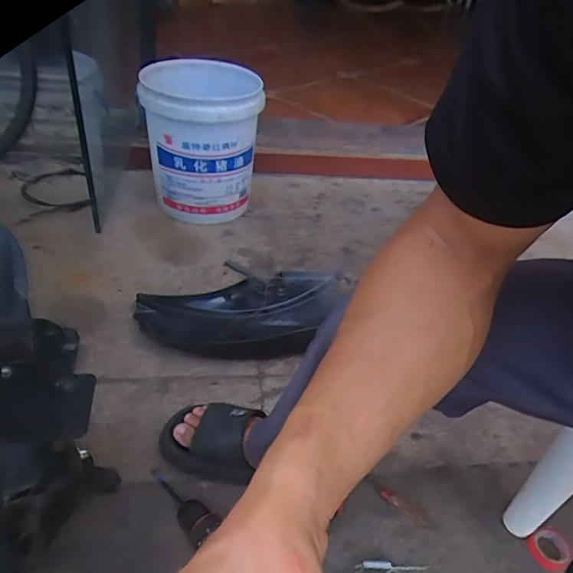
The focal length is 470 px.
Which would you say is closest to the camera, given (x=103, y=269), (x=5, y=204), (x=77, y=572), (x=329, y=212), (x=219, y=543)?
(x=219, y=543)

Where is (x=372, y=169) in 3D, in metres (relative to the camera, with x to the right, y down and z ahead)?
(0.264, -0.358, 1.453)

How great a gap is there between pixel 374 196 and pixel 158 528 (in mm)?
1062

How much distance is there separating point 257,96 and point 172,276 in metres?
0.447

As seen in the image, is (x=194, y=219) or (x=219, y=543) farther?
(x=194, y=219)

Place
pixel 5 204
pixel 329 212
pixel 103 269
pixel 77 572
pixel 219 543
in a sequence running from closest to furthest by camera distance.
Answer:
pixel 219 543
pixel 77 572
pixel 103 269
pixel 5 204
pixel 329 212

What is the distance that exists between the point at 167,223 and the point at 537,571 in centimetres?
98.3

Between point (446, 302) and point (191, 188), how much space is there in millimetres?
922

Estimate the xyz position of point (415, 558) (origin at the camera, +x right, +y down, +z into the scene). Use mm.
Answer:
(179, 378, 659)

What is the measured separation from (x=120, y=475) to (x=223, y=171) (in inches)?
27.40

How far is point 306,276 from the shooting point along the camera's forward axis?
1.016m

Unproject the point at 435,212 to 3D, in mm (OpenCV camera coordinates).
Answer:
(102, -50, 323)

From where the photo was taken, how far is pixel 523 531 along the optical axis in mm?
685

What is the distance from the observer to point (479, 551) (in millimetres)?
672

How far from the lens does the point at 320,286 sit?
1.032m

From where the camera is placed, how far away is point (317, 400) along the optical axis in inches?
10.28

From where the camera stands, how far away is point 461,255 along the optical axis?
31.1 centimetres

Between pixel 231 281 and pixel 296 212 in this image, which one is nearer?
pixel 231 281

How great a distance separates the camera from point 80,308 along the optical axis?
0.931 meters

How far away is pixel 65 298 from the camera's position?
0.937 metres

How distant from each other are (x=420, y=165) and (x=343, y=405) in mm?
1356

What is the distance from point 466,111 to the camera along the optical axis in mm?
267

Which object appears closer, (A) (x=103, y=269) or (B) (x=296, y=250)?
(A) (x=103, y=269)
